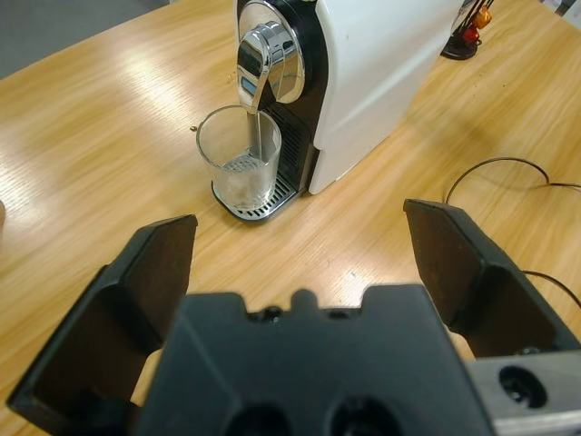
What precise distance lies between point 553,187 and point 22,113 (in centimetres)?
75.7

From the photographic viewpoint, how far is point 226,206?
0.989 ft

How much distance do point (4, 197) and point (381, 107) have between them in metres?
0.429

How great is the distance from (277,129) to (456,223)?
0.195 meters

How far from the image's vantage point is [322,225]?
335mm

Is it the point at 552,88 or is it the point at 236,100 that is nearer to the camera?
the point at 236,100

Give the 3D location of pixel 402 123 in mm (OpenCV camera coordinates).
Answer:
(163, -171, 414)

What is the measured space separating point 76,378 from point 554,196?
56.2 centimetres

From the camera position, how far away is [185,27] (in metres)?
0.430

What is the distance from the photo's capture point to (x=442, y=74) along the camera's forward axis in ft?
1.537

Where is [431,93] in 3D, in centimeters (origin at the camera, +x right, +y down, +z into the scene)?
(22.5, -23.7, 44.8)

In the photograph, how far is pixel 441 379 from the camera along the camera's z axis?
0.142 ft

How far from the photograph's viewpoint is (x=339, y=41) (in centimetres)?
16.2

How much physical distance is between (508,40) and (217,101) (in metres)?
0.611

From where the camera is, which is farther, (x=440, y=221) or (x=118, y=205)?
(x=118, y=205)

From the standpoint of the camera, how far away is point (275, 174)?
27.0 centimetres

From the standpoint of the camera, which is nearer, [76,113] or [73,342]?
[73,342]

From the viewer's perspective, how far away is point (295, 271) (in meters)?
0.310

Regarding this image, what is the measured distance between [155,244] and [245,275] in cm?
21.6

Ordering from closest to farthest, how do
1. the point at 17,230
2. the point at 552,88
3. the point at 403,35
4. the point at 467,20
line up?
1. the point at 403,35
2. the point at 17,230
3. the point at 467,20
4. the point at 552,88

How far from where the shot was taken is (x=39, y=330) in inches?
10.05

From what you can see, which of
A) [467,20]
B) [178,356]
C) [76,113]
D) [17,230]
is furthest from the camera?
[467,20]

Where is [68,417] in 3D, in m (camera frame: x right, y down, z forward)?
(-0.048, 0.038, 0.055)
